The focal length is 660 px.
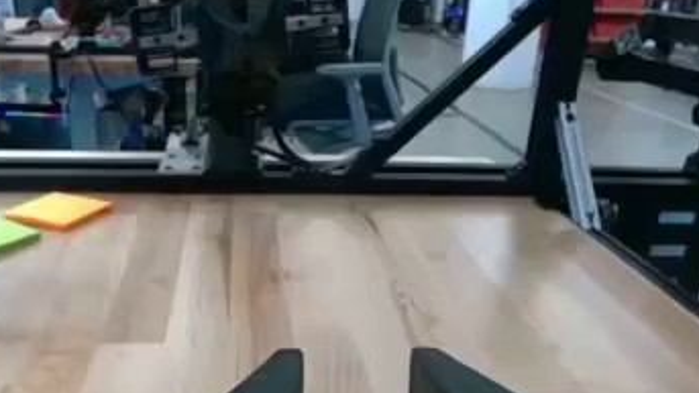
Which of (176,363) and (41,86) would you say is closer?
(176,363)

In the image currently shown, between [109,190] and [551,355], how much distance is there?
501 mm

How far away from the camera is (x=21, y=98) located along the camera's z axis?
7.751ft

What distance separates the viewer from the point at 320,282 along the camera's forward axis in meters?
0.536

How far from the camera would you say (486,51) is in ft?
2.446

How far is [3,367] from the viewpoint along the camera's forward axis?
1.275ft

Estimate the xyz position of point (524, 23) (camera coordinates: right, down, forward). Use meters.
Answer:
(0.185, -0.183, 0.740)

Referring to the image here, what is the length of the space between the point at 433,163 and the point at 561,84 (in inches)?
6.58

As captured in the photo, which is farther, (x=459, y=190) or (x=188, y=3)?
(x=459, y=190)

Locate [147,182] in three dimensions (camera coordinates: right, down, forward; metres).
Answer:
(-0.225, -0.016, 0.728)

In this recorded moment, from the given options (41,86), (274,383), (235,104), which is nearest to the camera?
(274,383)

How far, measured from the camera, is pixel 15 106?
234.3 centimetres

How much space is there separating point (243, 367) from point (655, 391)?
0.849 feet

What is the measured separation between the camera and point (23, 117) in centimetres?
230.6

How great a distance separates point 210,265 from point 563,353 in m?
0.286

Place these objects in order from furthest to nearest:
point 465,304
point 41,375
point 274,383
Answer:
point 465,304 > point 41,375 > point 274,383

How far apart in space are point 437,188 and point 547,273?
0.732 feet

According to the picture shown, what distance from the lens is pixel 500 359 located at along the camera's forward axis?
44.2cm

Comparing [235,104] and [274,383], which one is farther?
[235,104]

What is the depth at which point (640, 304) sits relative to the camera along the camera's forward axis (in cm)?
53.7

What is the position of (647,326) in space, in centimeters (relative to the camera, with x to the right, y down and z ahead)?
(22.1, 9.8, 49.9)

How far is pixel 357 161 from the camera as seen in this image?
763 millimetres

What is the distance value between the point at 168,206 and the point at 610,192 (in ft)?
1.682
